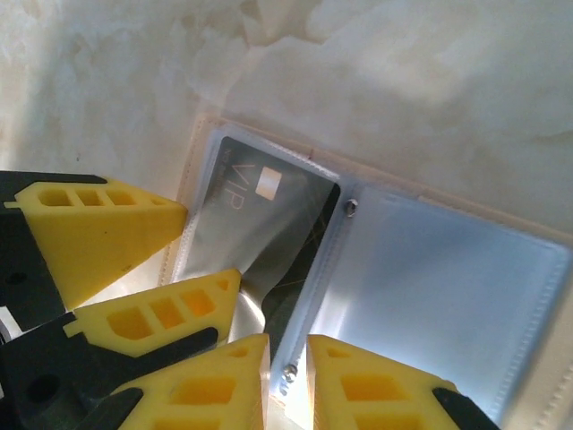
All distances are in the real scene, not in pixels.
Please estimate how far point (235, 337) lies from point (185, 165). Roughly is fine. It's about 8 centimetres.
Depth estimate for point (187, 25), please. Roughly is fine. About 17 centimetres from the camera.
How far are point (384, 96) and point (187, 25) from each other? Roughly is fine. Best guess: 11 centimetres.
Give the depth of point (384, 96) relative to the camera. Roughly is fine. 12 centimetres or so.
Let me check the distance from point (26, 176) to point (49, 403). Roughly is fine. Somewhere around 9 centimetres.
